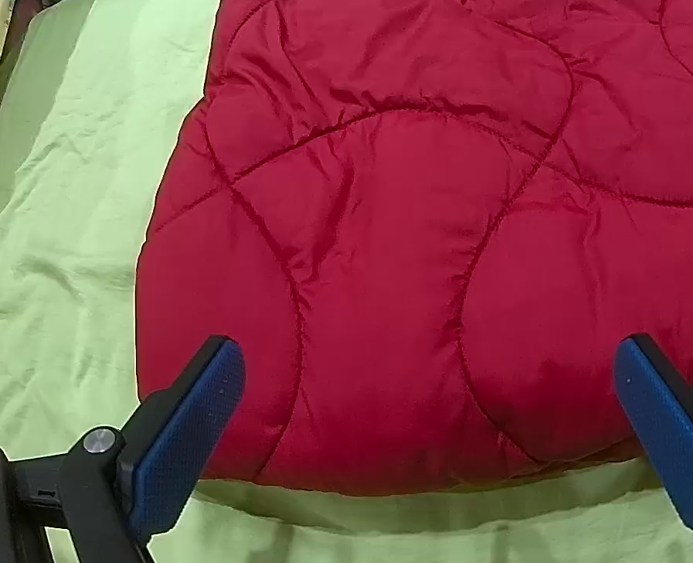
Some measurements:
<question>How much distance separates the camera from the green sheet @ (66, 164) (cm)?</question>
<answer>39.5 cm.</answer>
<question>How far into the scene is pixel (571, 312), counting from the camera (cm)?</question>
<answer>15.2 cm.</answer>
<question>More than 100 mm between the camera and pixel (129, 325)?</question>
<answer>Yes.</answer>
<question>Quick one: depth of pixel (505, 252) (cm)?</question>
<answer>16.9 cm.</answer>
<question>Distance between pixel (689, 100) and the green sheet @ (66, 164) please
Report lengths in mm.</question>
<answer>492 mm.</answer>
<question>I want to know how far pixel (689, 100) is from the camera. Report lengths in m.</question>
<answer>0.172 m.</answer>
